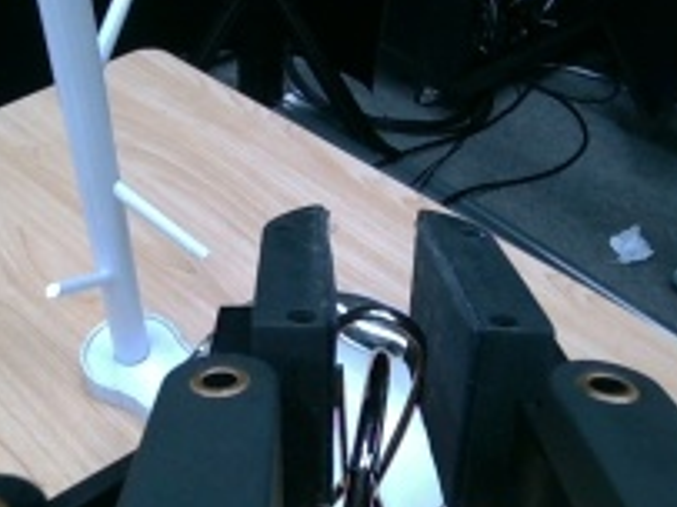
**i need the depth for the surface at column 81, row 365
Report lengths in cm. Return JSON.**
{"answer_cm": 40.9}

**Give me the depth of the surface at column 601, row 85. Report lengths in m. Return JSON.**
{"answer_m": 1.919}

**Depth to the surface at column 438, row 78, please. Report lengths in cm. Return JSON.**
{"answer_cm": 171.6}

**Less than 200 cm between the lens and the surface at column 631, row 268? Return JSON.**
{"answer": true}

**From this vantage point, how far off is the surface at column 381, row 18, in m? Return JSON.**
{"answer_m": 1.638}

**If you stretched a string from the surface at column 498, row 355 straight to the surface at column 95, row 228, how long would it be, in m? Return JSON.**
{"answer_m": 0.300}

